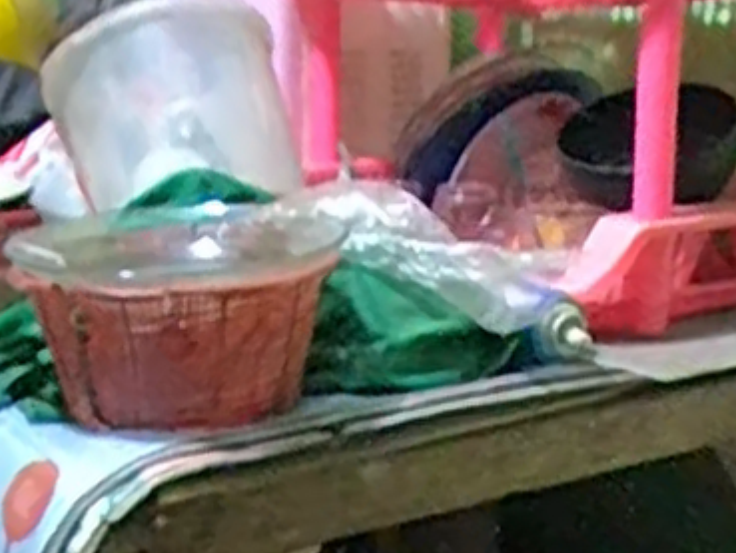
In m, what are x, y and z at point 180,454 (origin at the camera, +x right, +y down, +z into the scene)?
(-0.105, 0.099, 0.676)

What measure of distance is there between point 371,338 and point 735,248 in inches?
14.97

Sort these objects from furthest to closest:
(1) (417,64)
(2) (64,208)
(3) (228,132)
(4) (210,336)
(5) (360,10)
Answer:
(1) (417,64)
(5) (360,10)
(3) (228,132)
(2) (64,208)
(4) (210,336)

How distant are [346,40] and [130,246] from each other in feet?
1.554

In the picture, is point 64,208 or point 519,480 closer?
point 519,480

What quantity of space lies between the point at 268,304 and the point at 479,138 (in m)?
0.467

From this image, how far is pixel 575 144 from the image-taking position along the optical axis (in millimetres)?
1165

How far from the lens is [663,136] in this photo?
884mm

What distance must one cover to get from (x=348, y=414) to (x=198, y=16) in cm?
44.6

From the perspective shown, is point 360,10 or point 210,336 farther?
point 360,10

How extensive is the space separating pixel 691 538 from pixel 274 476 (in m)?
0.546

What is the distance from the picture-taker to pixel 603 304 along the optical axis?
0.910 m

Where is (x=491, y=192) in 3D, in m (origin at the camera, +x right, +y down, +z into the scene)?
(0.112, -0.077, 1.115)

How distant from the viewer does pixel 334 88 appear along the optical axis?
1.210 m

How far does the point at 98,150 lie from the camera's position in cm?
100.0

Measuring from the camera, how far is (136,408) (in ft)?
2.377

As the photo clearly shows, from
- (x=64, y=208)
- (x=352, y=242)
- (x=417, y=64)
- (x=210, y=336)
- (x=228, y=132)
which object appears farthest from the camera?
(x=417, y=64)

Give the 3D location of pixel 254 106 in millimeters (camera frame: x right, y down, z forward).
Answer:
(-104, -155, 1102)

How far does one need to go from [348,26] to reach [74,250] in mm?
506

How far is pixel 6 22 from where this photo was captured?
3.810 ft

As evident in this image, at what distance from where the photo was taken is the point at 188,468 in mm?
669

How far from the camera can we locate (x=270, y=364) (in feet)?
2.365

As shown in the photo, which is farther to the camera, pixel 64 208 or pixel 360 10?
pixel 360 10
